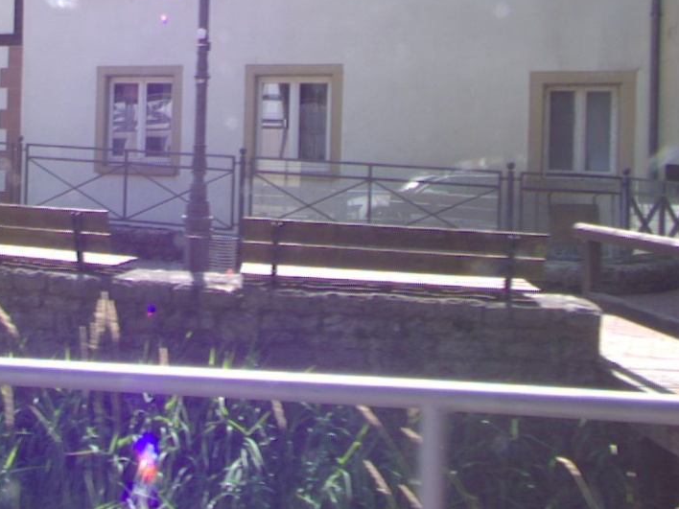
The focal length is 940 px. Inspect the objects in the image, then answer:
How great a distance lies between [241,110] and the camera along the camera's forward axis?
13.6 m

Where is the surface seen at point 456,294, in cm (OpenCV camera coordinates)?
(77, 25, 687)

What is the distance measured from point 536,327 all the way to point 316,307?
143cm

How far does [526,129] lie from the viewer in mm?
13144

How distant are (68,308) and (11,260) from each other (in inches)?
26.7

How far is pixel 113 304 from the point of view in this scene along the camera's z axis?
21.6 feet

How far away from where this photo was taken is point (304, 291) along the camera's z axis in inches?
258

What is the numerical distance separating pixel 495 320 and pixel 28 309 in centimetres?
323

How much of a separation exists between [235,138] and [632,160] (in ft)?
17.1

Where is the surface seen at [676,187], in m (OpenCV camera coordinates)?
(4.01, -0.83, 12.55)

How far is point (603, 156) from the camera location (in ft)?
43.6

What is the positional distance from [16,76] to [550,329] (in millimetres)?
10249

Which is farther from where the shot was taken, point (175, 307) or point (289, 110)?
point (289, 110)

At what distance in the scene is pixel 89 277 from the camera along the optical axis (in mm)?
6559

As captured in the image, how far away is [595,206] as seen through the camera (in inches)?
518

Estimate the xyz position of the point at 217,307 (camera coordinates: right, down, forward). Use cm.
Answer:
(-86, 36, 653)

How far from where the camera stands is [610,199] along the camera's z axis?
13082mm

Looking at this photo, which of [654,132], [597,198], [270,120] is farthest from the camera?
[270,120]

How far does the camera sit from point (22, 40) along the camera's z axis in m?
13.9

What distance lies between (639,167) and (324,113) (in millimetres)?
4150

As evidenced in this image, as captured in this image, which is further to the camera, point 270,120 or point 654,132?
point 270,120

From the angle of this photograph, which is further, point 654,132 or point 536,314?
point 654,132

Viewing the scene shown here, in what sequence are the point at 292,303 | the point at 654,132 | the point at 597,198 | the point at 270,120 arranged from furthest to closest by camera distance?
1. the point at 270,120
2. the point at 654,132
3. the point at 597,198
4. the point at 292,303
